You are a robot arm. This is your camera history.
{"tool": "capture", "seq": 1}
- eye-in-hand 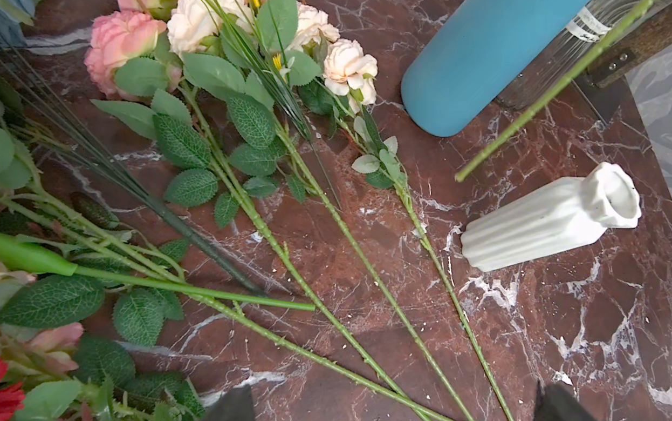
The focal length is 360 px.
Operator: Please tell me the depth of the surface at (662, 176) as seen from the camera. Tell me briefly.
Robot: The depth at the surface at (662, 176) is 599 mm.
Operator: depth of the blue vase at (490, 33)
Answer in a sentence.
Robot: Along the camera's viewing axis, the blue vase at (490, 33) is 309 mm out.
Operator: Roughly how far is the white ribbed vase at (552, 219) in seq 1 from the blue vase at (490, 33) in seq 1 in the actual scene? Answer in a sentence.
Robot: Between the white ribbed vase at (552, 219) in seq 1 and the blue vase at (490, 33) in seq 1, the distance is 168 mm.
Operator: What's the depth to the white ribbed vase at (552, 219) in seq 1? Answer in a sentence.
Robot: Measured from the camera, the white ribbed vase at (552, 219) in seq 1 is 289 mm away.
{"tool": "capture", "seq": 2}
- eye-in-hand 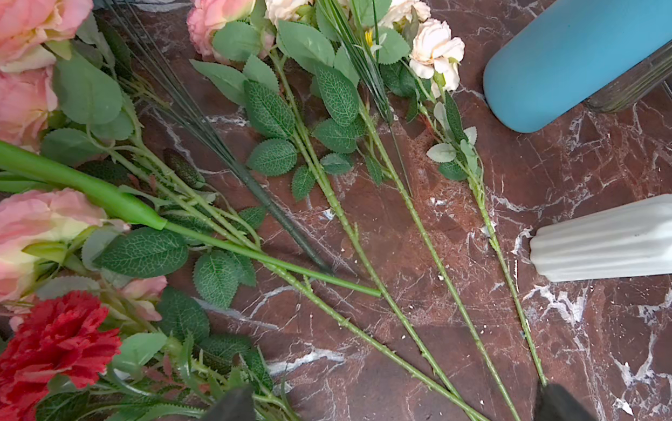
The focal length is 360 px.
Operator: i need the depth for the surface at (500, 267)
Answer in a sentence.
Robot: The surface at (500, 267) has a depth from the camera of 365 mm.
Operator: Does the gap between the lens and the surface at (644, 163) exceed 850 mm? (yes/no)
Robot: No.
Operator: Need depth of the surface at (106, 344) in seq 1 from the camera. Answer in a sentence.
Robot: The camera is separated from the surface at (106, 344) in seq 1 by 294 mm.
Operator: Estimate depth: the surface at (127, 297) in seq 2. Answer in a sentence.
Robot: The camera is separated from the surface at (127, 297) in seq 2 by 254 mm.
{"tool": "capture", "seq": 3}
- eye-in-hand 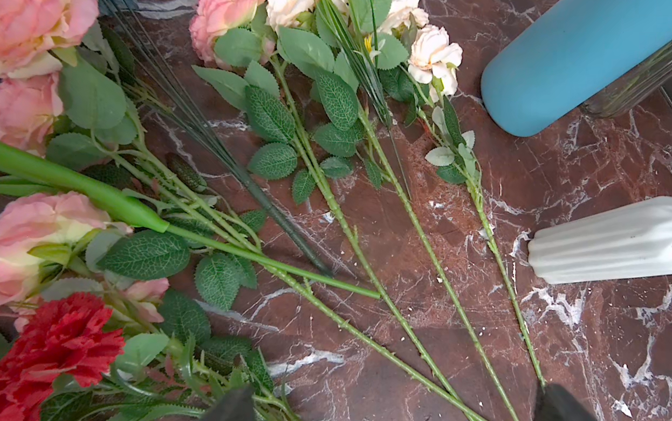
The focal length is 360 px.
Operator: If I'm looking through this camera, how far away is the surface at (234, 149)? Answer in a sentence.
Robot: The distance between the lens and the surface at (234, 149) is 334 mm.
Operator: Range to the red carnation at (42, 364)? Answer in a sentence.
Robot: Seen from the camera, the red carnation at (42, 364) lies at a depth of 187 mm.
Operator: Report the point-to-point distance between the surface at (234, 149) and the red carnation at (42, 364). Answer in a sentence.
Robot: As the crow flies, the surface at (234, 149) to the red carnation at (42, 364) is 191 mm.
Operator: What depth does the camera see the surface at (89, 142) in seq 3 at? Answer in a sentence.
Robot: The estimated depth of the surface at (89, 142) in seq 3 from the camera is 265 mm.
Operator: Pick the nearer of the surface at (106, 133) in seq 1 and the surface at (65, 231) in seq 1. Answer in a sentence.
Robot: For the surface at (106, 133) in seq 1 versus the surface at (65, 231) in seq 1, closer to the camera is the surface at (65, 231) in seq 1.
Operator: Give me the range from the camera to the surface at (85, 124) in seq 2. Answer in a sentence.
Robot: The range from the camera to the surface at (85, 124) in seq 2 is 256 mm.
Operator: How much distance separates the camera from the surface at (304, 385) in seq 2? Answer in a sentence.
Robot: Looking through the camera, the surface at (304, 385) in seq 2 is about 301 mm away.
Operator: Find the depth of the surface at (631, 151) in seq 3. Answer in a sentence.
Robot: From the lens, the surface at (631, 151) in seq 3 is about 460 mm away.
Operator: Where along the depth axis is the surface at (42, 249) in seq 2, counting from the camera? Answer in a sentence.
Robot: The surface at (42, 249) in seq 2 lies at roughly 233 mm from the camera.
